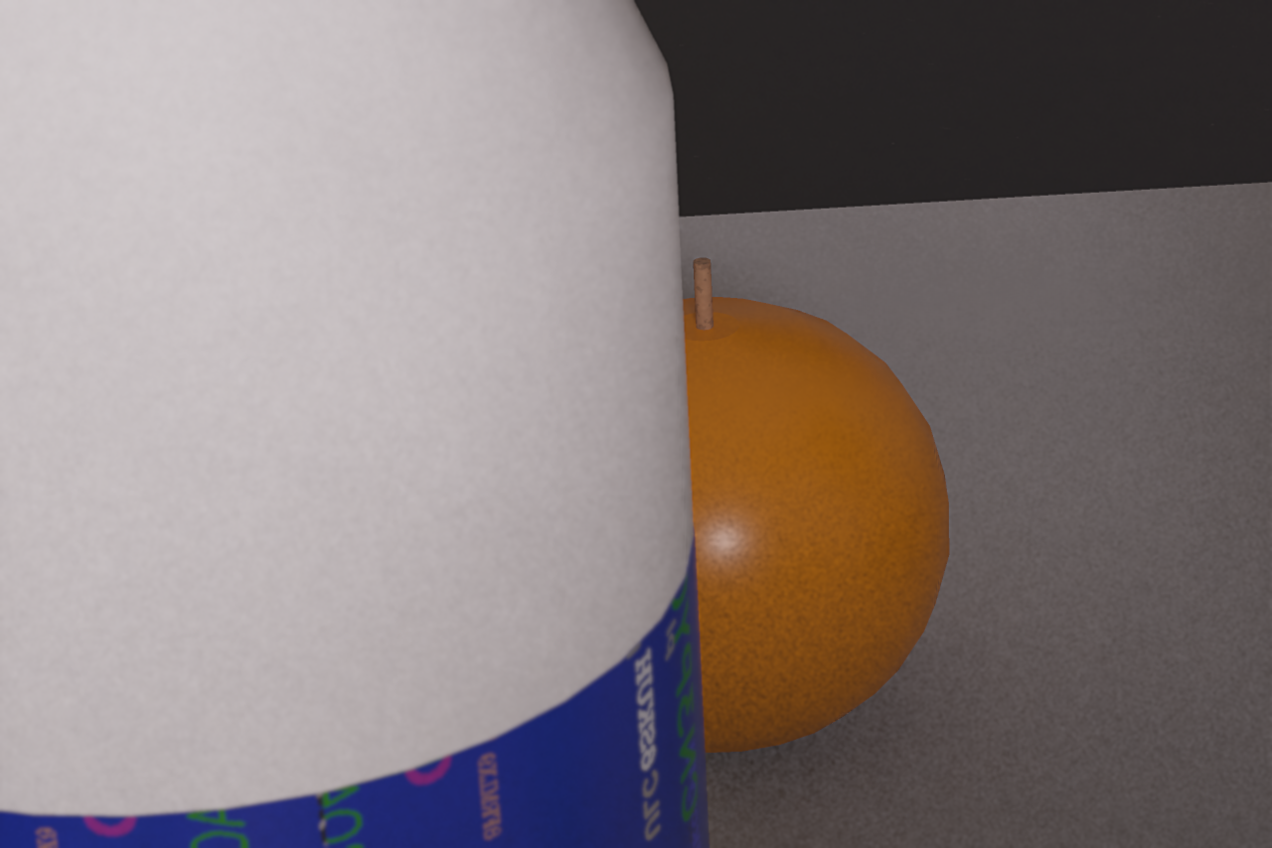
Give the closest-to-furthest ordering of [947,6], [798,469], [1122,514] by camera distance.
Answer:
1. [798,469]
2. [1122,514]
3. [947,6]

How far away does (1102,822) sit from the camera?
1.698ft

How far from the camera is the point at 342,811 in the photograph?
0.822ft

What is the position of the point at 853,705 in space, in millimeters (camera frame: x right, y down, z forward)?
(31, 41, 526)

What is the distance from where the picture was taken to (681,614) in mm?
274

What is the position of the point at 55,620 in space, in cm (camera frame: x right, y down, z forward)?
(-3.8, 1.3, 24.2)

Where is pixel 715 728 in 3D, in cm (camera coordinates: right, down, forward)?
(1.1, 4.3, 51.8)

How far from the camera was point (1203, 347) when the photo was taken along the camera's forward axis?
0.656 m

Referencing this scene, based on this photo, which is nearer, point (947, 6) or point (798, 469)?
point (798, 469)

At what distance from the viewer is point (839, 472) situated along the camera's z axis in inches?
19.98

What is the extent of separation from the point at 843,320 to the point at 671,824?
40.2 cm

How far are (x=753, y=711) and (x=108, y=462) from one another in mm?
285

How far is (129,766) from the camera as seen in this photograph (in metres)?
0.246

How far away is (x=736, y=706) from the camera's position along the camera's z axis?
513 millimetres

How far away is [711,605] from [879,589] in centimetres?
2.5

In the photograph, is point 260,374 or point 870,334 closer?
point 260,374

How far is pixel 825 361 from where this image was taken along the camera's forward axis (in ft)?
1.701

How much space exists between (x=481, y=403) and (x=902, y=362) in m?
0.416

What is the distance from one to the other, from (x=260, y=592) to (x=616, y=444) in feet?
0.097

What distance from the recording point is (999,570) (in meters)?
0.585

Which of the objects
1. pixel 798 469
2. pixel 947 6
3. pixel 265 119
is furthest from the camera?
pixel 947 6
